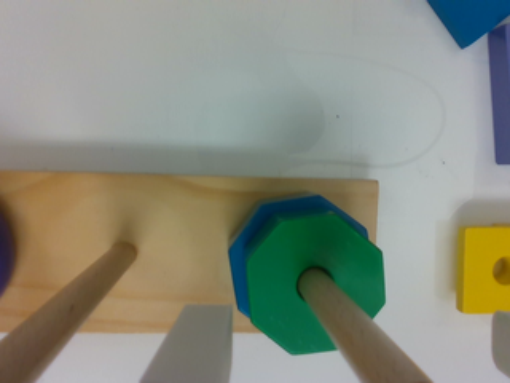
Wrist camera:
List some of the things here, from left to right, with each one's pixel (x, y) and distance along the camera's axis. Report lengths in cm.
purple round block: [7, 243]; 25.4 cm
wooden peg board: [182, 229]; 26.7 cm
blue block: [263, 211]; 23.9 cm
green octagonal block: [290, 244]; 21.0 cm
yellow square block: [483, 272]; 28.1 cm

